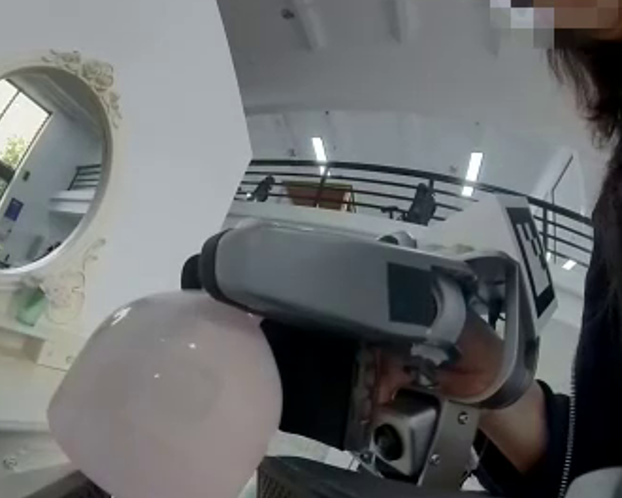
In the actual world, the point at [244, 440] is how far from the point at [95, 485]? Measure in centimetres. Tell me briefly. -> ~4.7 cm
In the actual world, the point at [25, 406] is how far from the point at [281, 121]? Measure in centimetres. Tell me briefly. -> ~553.9 cm
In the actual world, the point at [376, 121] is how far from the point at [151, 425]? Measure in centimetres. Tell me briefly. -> ~541.8 cm
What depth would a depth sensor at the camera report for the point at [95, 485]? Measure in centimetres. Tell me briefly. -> Depth: 4.5 cm.
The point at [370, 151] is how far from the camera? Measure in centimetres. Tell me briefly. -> 532.2 cm from the camera.
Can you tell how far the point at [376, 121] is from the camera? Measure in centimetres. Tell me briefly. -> The depth is 490.7 cm.
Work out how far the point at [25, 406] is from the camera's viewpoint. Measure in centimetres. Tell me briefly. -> It's roughly 36.3 cm from the lens.
